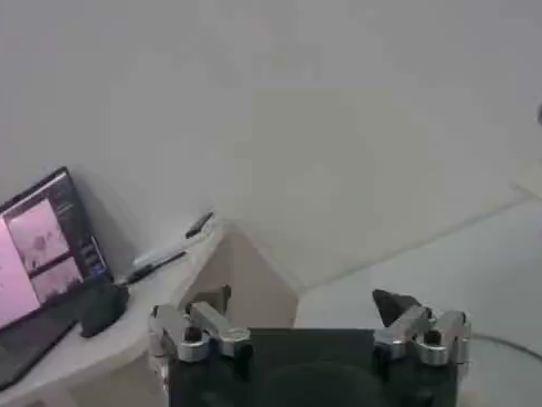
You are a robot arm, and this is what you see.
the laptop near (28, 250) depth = 75.9 cm.
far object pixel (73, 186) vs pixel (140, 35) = Pixel (73, 186).
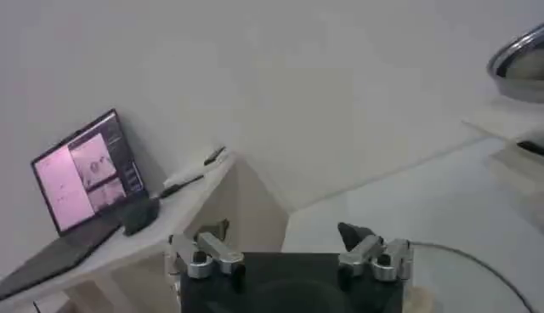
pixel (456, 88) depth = 56.5 cm.
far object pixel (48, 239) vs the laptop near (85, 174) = Pixel (48, 239).
